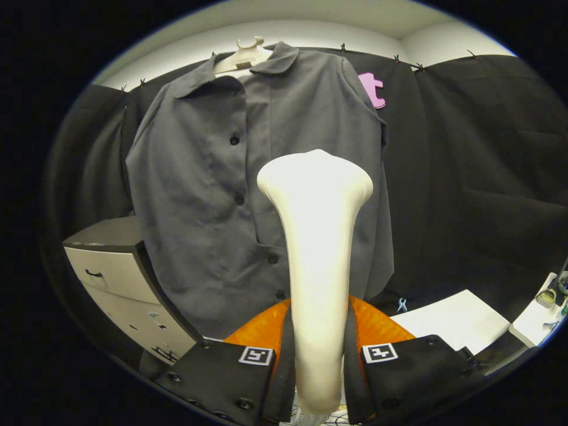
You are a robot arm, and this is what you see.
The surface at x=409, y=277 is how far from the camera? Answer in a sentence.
The surface at x=409, y=277 lies at roughly 0.934 meters from the camera.
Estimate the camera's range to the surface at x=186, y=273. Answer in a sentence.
The surface at x=186, y=273 appears at a camera distance of 0.303 meters.
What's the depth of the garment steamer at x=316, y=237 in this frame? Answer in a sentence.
The camera sees the garment steamer at x=316, y=237 at a depth of 0.117 meters.
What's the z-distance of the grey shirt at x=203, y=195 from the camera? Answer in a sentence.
The estimated depth of the grey shirt at x=203, y=195 from the camera is 0.290 meters.
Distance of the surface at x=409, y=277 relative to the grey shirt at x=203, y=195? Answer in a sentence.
The segment joining the grey shirt at x=203, y=195 and the surface at x=409, y=277 has a length of 1.212 meters.
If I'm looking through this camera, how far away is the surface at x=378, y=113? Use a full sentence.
The distance from the camera to the surface at x=378, y=113 comes out to 0.764 meters.
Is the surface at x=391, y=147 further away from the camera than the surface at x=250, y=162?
yes
